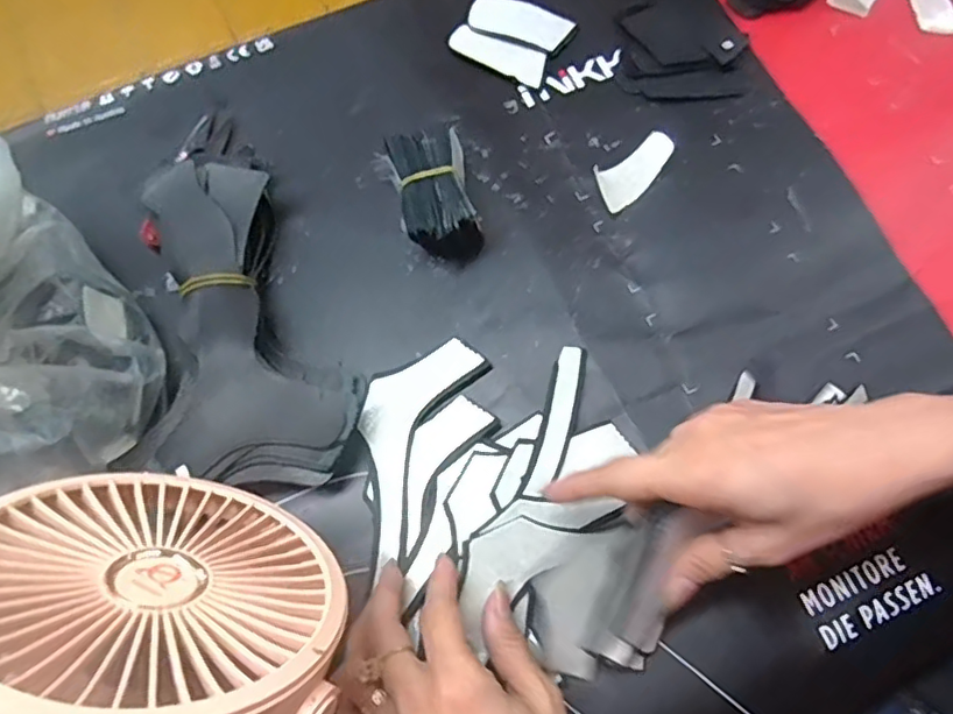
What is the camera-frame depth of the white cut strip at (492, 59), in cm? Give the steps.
Opposite edges: (448, 39), (544, 74)
Actual size across the view ≈ 6.9 cm
Size in pixels = sqrt((544 - 448)^2 + (74 - 39)^2) = 102 px
Focal length ≈ 660 px
Distance from the camera = focal length * actual size / size in pixels = 660 * 6.9 / 102 = 44.6 cm
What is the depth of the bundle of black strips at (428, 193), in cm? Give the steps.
Opposite edges: (422, 128), (456, 263)
Actual size across the view ≈ 8.4 cm
Size in pixels = sqrt((456 - 422)^2 + (263 - 128)^2) = 139 px
Distance from the camera = focal length * actual size / size in pixels = 660 * 8.4 / 139 = 39.9 cm
